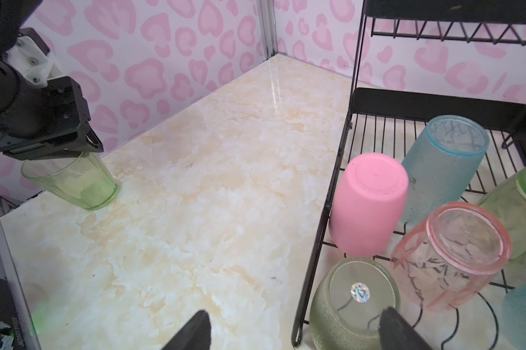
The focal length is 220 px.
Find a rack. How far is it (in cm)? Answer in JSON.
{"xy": [388, 116], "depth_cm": 43.2}
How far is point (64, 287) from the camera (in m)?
0.305
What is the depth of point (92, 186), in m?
0.352
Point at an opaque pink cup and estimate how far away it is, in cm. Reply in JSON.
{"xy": [371, 191], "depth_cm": 20.6}
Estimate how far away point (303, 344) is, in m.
0.250
